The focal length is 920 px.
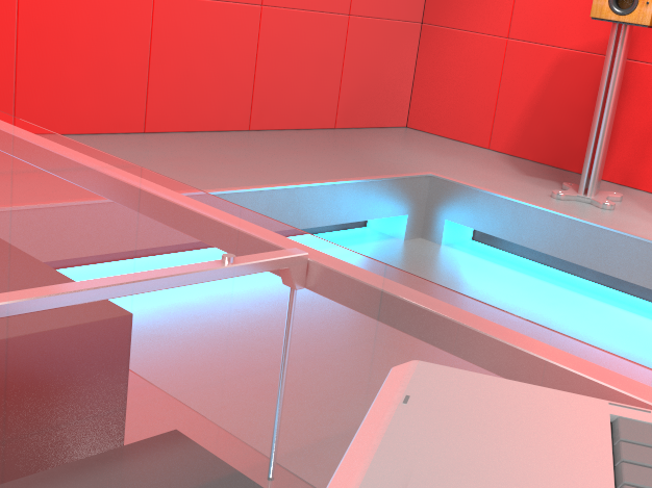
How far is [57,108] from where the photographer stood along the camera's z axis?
3.20 m

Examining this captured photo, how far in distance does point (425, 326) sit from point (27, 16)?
2.76 m

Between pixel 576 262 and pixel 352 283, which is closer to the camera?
pixel 352 283

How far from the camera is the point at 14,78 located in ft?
10.0

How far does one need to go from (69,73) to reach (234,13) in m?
0.73

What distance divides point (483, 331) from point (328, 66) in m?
3.54

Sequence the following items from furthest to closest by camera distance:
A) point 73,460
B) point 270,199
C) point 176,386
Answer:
point 270,199 > point 176,386 > point 73,460

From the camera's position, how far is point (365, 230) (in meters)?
3.50

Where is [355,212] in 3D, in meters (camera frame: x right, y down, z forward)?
(0.10, -0.11, 3.19)

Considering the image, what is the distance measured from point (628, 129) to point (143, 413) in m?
3.55

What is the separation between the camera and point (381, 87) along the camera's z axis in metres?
4.30

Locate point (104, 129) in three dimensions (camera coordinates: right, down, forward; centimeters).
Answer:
(-78, -41, 334)

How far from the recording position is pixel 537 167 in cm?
390

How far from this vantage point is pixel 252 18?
12.0ft

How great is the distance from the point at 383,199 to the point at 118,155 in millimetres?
913

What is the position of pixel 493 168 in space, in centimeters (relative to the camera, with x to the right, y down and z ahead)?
(68, -31, 373)

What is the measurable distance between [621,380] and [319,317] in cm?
19

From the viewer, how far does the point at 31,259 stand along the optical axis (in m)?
0.62

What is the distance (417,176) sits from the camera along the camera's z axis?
337 centimetres

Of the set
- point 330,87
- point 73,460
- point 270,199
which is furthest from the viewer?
point 330,87

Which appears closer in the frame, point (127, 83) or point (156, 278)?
point (156, 278)

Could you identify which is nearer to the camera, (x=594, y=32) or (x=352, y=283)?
(x=352, y=283)

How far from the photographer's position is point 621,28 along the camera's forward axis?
3.21 m
